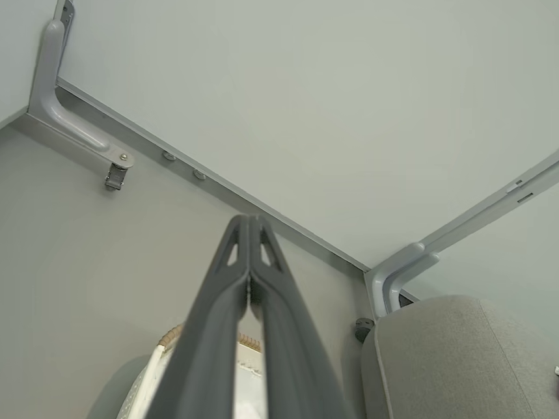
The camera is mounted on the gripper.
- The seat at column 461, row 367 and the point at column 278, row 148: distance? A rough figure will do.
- approx. 0.56 m
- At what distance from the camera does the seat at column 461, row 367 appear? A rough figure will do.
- approx. 0.55 m
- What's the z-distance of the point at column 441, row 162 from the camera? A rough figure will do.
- approx. 0.77 m
